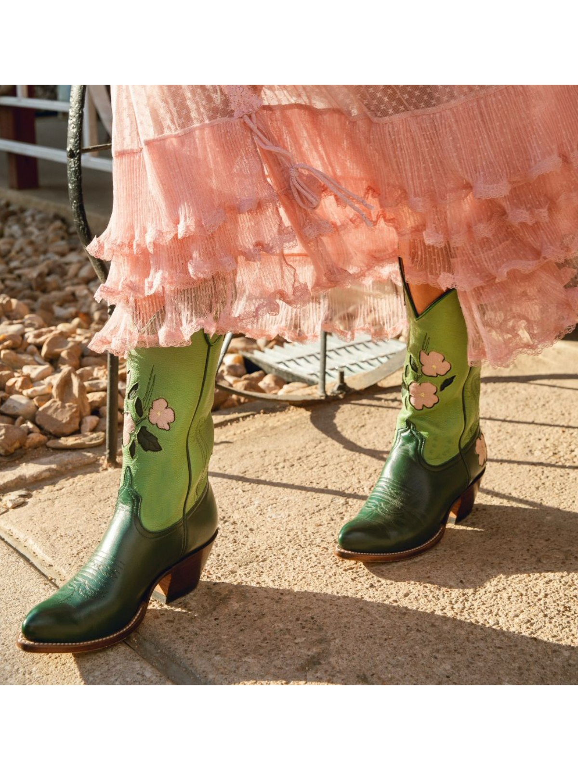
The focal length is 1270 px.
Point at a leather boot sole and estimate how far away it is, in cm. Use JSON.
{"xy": [164, 594], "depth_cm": 141.1}
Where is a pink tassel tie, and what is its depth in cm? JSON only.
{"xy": [298, 182], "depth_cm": 125.2}
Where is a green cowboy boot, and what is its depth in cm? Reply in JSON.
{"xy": [144, 506], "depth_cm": 135.2}
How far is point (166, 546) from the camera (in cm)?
136.5
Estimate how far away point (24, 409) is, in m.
1.989
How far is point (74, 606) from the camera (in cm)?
132.3
